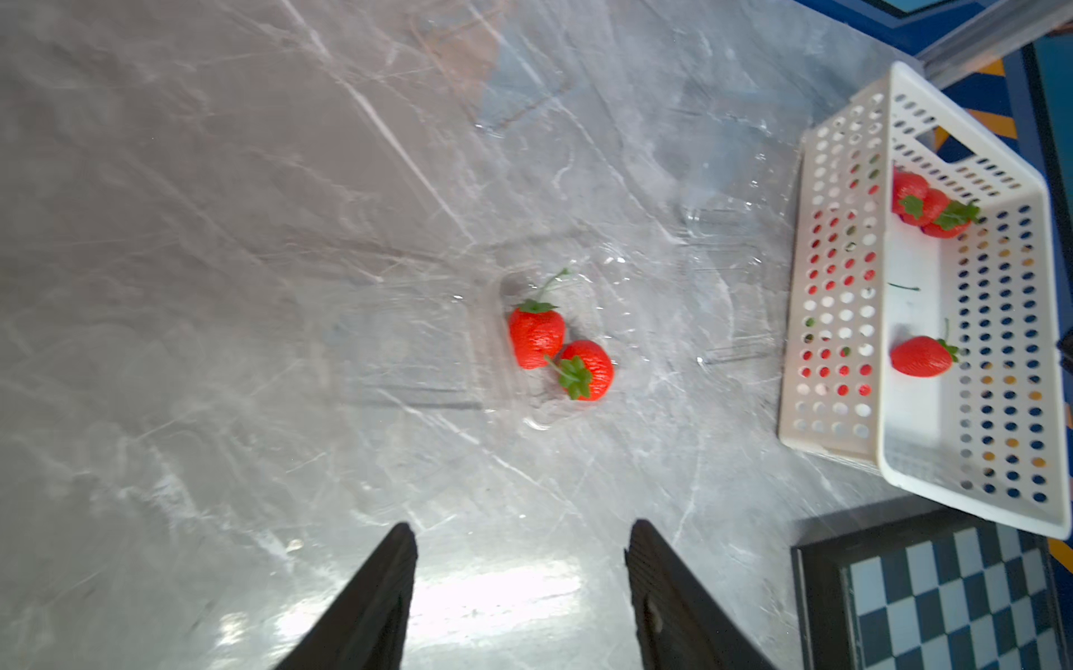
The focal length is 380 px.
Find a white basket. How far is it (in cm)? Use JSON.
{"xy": [963, 436], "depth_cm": 39.7}
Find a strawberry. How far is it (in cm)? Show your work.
Pixel: (538, 326)
Edge pixels: (510, 317), (563, 320)
Span in pixels = √((563 − 510)² + (320 − 317)²) = 53 px
True span ≈ 3.6 cm
Distance = focal length × true span / span in pixels = 380 × 3.6 / 53 = 25.8 cm
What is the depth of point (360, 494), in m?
0.23
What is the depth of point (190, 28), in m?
0.23
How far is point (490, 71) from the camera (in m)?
0.29
